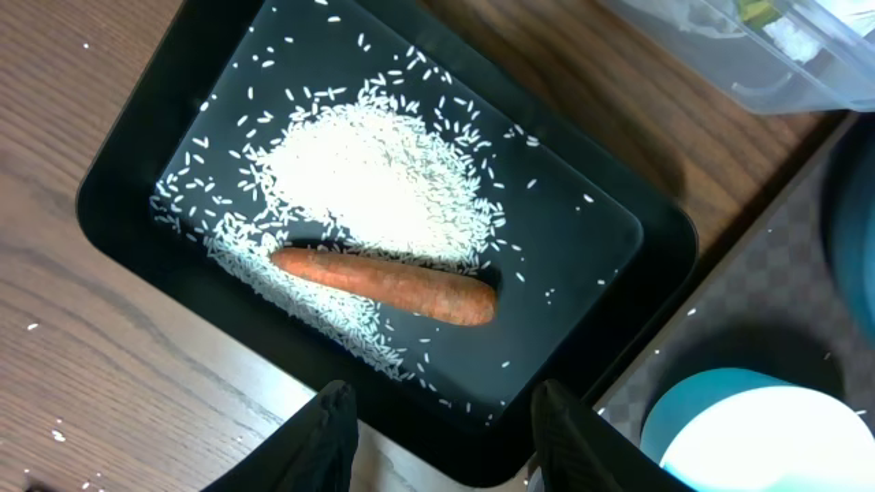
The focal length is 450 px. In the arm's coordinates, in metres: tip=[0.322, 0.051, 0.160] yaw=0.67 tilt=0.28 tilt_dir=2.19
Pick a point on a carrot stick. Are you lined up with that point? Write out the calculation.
Carrot stick: at (451, 298)
Spot straight below the gripper: (435, 256)
Gap right in the picture ~ 0.009 m
Gap up in the picture ~ -0.019 m
Picture right, in the arm's axes = (cos(yaw), sin(yaw)) = (cos(0.67), sin(0.67)) = (0.784, 0.621)
Picture up, in the arm's axes = (-sin(yaw), cos(yaw)) = (-0.621, 0.784)
Move = gap right * picture right + gap up * picture up = 0.009 * (0.784, 0.621) + (-0.019) * (-0.621, 0.784) = (0.019, -0.009) m
New position = tip + move = (0.322, 0.051) + (0.019, -0.009) = (0.341, 0.042) m
Length of the move = sqrt(0.019**2 + (-0.009)**2) = 0.021 m
Lined up (within 0.02 m)? 0.021 >= 0.02, so no
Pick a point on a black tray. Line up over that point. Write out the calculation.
Black tray: at (479, 451)
Spot straight below the gripper: (435, 256)
Gap right in the picture ~ 0.027 m
Gap up in the picture ~ -0.119 m
Picture right, in the arm's axes = (cos(yaw), sin(yaw)) = (cos(0.67), sin(0.67)) = (0.784, 0.621)
Picture up, in the arm's axes = (-sin(yaw), cos(yaw)) = (-0.621, 0.784)
Move = gap right * picture right + gap up * picture up = 0.027 * (0.784, 0.621) + (-0.119) * (-0.621, 0.784) = (0.095, -0.077) m
New position = tip + move = (0.322, 0.051) + (0.095, -0.077) = (0.417, -0.026) m
Length of the move = sqrt(0.095**2 + (-0.077)**2) = 0.122 m
Lined up before moving (within 0.02 m)? 0.122 >= 0.02, so no
